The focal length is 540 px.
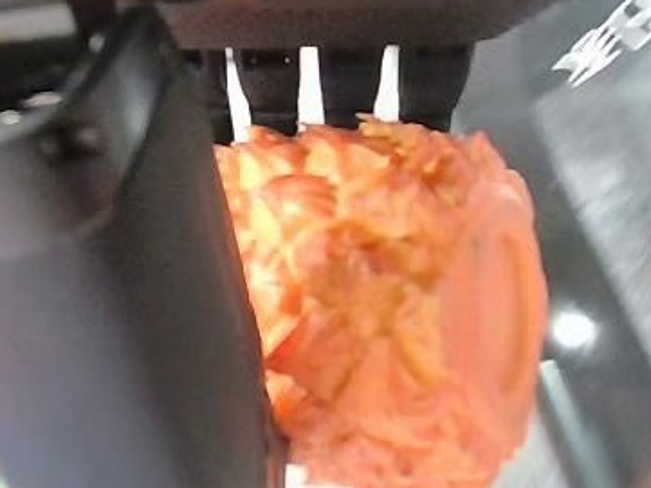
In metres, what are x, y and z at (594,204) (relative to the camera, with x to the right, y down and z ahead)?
(0.111, -0.017, 0.231)

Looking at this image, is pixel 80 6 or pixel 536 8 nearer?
pixel 80 6

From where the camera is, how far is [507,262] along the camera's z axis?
0.368ft

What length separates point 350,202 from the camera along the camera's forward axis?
10.6 cm

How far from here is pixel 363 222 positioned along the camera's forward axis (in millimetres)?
103

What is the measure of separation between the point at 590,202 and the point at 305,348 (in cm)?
18.0

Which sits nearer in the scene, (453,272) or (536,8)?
(536,8)

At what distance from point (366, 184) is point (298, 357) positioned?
0.117 feet

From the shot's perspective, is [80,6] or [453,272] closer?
[80,6]

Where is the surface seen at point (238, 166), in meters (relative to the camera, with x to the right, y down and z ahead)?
(-0.019, -0.017, 0.117)

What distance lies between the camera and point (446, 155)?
0.11 meters

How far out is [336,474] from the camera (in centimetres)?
10.1

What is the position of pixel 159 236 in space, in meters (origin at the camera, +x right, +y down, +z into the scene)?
(-0.016, -0.001, 0.051)

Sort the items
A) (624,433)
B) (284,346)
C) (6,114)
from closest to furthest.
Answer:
(6,114)
(284,346)
(624,433)

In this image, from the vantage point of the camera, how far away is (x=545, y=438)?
0.26 metres

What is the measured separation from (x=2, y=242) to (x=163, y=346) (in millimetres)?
18

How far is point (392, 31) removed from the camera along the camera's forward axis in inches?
3.04

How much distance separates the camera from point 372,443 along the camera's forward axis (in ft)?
0.32

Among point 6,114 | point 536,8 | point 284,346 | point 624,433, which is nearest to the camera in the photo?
point 6,114

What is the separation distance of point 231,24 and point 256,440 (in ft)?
0.18

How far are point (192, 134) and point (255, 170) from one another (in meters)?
0.06

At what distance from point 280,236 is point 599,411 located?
0.619ft

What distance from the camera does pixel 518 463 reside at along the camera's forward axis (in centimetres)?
26.7
